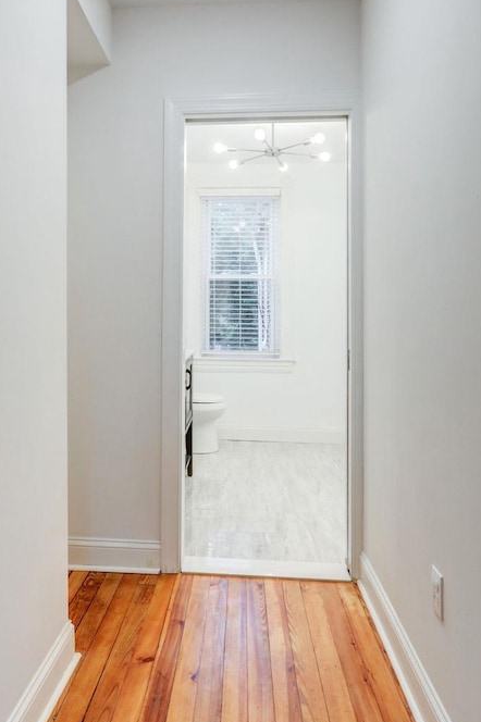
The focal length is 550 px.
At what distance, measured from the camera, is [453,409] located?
1.48m

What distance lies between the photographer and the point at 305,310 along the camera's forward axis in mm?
5053

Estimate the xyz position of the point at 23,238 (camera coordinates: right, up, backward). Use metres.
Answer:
(-0.60, 0.34, -1.46)

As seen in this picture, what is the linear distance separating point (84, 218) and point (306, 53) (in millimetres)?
1306

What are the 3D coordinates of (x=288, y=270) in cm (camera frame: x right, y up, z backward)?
(44, 84, -500)

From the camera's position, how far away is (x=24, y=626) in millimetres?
1554

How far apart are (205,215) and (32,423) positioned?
3.76 meters

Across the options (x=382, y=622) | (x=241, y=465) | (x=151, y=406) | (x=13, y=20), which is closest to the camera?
(x=13, y=20)

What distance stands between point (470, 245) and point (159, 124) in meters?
1.71

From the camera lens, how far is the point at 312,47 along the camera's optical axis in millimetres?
2476

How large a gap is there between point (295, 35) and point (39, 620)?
102 inches

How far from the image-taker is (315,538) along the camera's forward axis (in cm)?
305

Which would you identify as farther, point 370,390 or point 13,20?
point 370,390

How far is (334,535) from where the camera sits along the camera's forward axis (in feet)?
10.2

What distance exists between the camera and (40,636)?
5.52 feet

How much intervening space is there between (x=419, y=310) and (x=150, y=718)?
1453 mm

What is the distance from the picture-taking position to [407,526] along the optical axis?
192 cm

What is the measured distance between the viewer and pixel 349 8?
2465mm

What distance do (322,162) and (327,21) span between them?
2371 mm

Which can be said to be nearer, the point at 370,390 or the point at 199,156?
the point at 370,390

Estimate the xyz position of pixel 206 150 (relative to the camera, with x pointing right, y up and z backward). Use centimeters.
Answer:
(-29, 181, -453)

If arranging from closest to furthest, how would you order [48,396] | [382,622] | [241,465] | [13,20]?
[13,20] → [48,396] → [382,622] → [241,465]

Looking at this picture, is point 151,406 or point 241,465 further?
point 241,465
